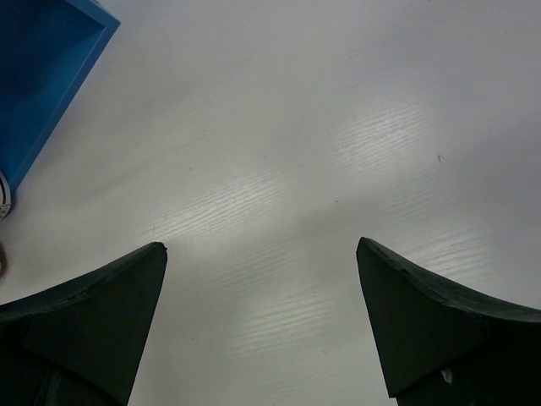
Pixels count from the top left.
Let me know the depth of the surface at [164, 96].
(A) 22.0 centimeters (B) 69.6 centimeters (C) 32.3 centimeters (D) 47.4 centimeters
C
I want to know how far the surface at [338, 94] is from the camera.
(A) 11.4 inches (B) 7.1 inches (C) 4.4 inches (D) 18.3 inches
A
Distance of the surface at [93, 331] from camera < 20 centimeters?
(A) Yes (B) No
A
